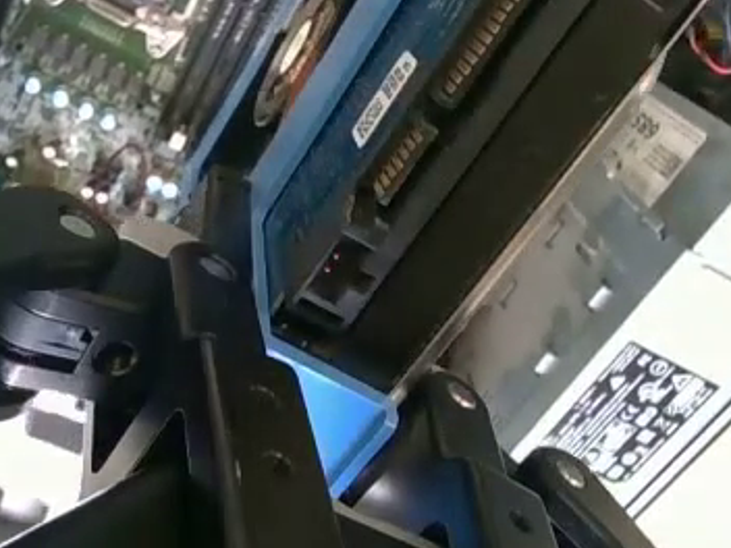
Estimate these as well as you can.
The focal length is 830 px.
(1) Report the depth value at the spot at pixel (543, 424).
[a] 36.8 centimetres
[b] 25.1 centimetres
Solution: a
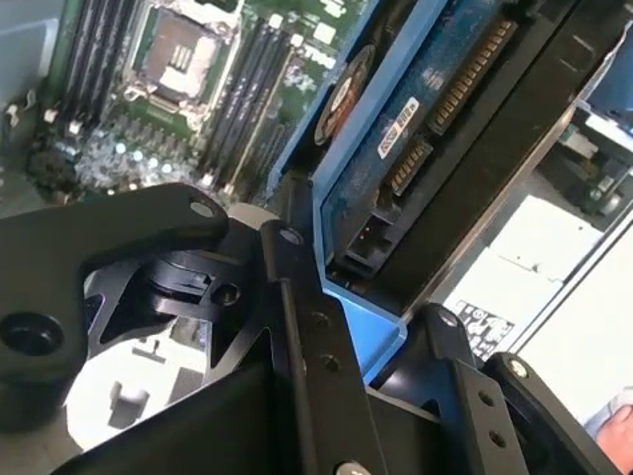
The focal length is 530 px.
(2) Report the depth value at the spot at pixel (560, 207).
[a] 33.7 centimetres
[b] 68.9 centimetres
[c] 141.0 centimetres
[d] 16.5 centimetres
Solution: a
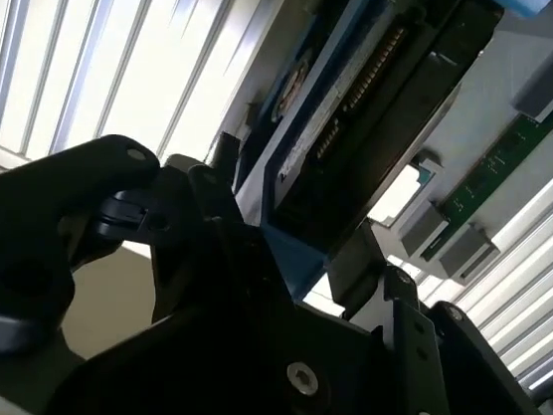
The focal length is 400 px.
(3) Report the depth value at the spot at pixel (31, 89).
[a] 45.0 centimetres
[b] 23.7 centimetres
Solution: b
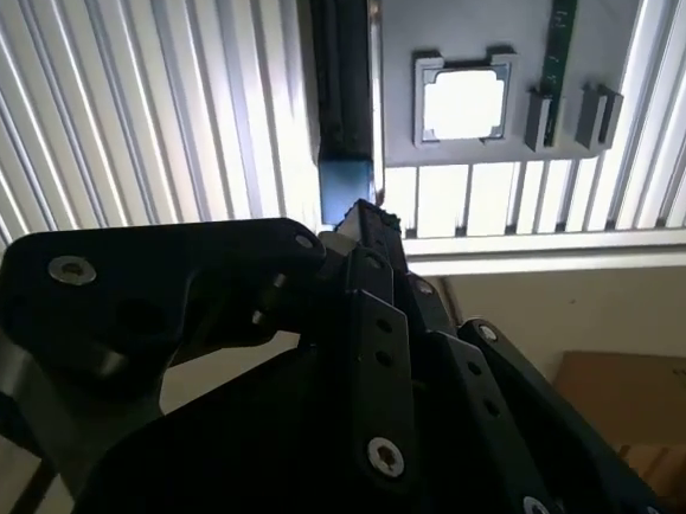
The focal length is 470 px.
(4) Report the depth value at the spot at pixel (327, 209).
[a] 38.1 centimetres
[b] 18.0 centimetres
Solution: b
